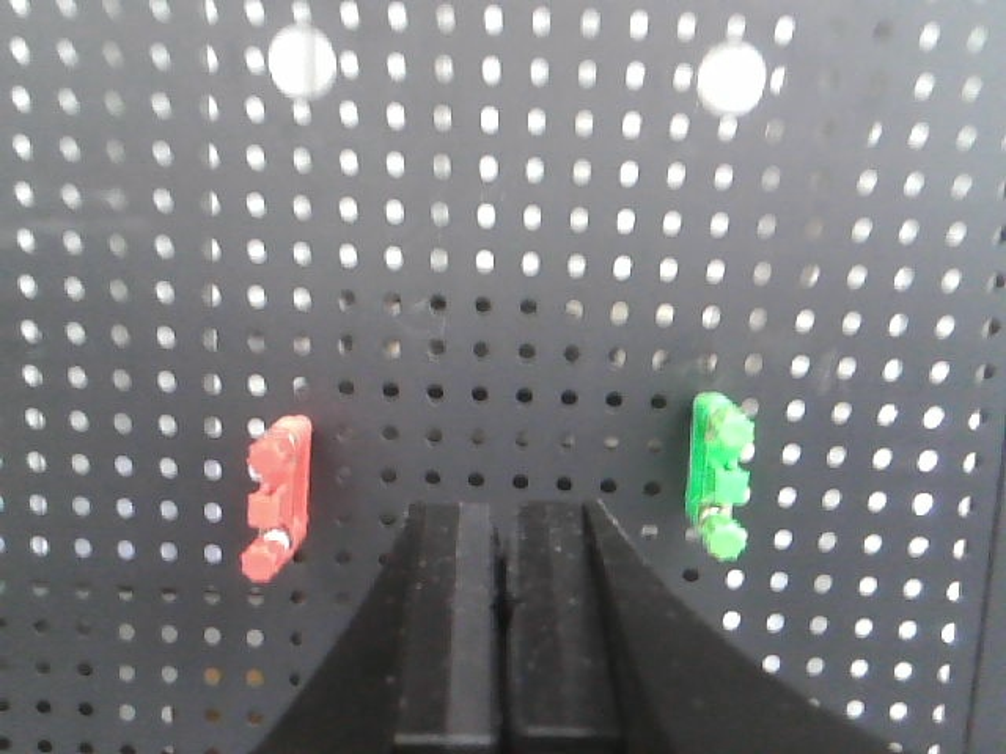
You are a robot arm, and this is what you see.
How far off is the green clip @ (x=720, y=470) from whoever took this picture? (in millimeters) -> Somewhere near 257 mm.
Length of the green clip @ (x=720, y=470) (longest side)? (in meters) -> 0.056 m.
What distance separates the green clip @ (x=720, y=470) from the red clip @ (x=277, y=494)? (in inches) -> roughly 5.7 in
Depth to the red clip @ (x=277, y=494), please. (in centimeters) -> 25.6 cm or so.
